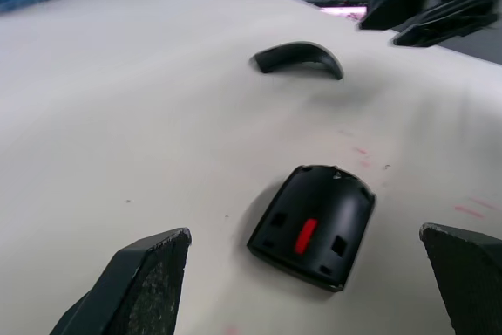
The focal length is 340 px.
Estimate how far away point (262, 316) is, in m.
0.171
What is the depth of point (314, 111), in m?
0.348
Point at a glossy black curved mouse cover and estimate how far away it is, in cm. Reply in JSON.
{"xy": [309, 231], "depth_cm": 18.7}
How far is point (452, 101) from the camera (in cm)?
43.1
